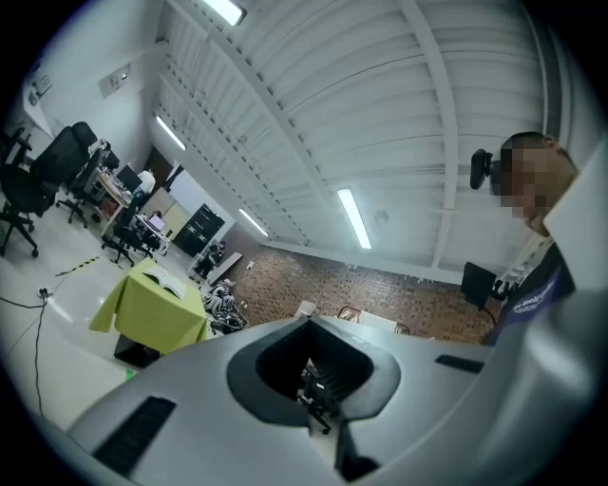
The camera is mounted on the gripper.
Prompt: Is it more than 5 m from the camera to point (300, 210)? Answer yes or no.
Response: No.

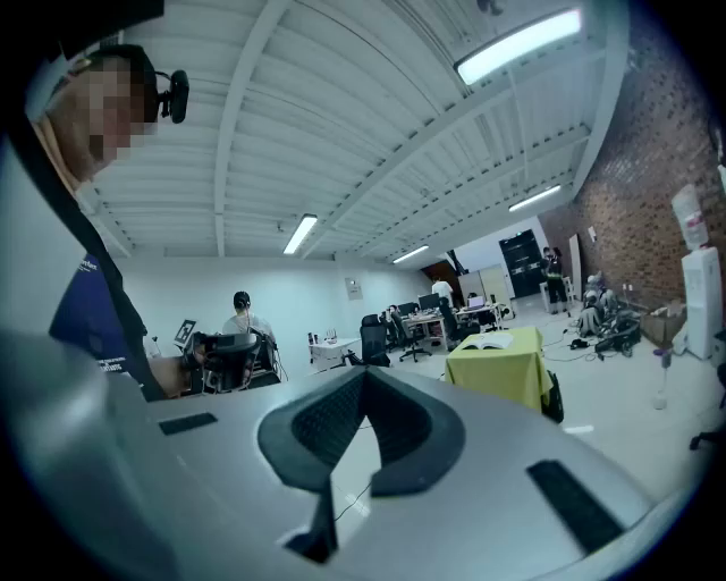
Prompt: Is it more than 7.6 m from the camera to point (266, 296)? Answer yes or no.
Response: No.

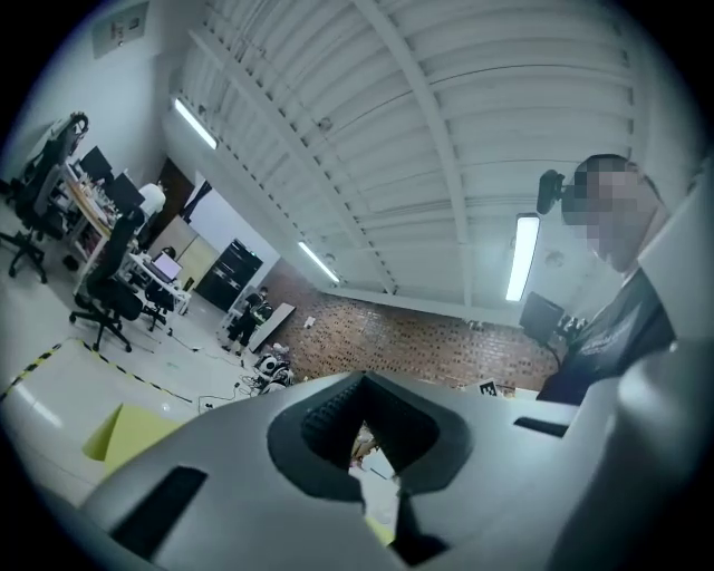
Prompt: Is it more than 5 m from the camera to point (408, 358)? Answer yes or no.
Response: No.

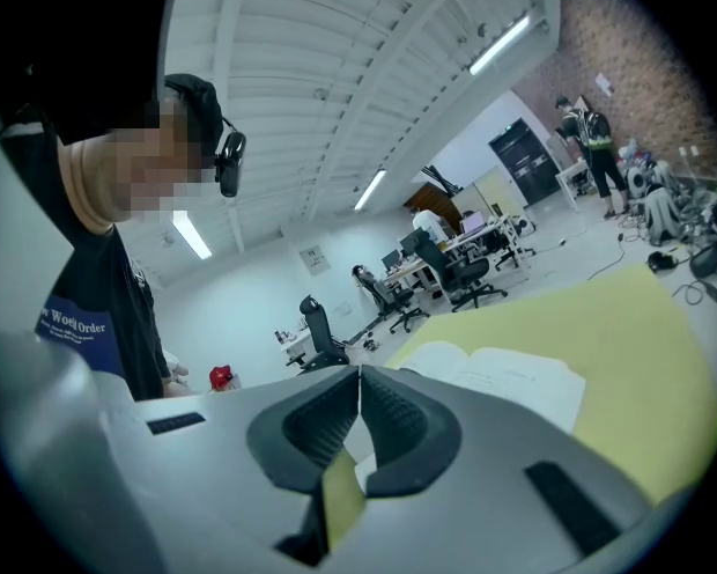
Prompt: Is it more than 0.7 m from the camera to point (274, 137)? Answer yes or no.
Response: Yes.

